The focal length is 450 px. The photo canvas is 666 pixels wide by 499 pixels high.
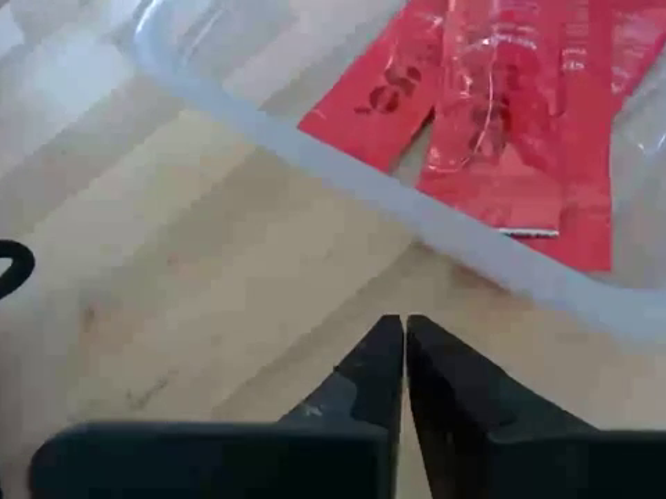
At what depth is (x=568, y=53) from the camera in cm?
17.8

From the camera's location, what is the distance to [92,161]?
0.758 feet

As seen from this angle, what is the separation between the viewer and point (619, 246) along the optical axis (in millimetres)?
154

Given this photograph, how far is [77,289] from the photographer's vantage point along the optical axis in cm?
20.5

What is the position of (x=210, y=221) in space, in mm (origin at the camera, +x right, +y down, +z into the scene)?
(-54, -13, 200)

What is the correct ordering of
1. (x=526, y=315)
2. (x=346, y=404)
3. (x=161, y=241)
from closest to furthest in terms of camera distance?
(x=346, y=404), (x=526, y=315), (x=161, y=241)

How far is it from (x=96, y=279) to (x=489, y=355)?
17.0 cm

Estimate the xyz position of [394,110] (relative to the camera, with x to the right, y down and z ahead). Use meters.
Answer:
(0.027, -0.060, 0.193)

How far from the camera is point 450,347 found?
0.080m

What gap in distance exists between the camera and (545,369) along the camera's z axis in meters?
0.146

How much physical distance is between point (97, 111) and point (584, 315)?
0.251 meters

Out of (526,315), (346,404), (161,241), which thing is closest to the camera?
(346,404)

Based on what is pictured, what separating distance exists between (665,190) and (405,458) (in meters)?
0.132

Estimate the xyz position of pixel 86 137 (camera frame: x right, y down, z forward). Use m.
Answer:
(-0.129, -0.058, 0.238)

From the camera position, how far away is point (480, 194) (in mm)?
168

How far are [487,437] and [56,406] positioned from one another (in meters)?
0.193

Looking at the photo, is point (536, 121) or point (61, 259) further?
point (61, 259)

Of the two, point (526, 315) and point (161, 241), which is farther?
point (161, 241)

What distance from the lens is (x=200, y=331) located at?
18.2 cm

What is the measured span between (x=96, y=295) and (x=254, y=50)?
5.58 inches

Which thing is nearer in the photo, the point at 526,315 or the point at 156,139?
the point at 526,315

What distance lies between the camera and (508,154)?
0.557 ft

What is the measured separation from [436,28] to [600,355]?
15.3cm
